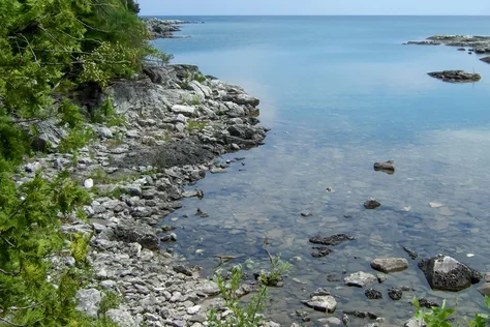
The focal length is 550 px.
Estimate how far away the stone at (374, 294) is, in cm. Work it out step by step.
Edge pixels: (364, 293), (382, 293)
Physical size ≈ 30.6 cm
Size in pixels = 382 − 364 = 18 px
Distance from the camera = focal length × physical size / size in pixels = 550 × 30.6 / 18 = 935.0 cm
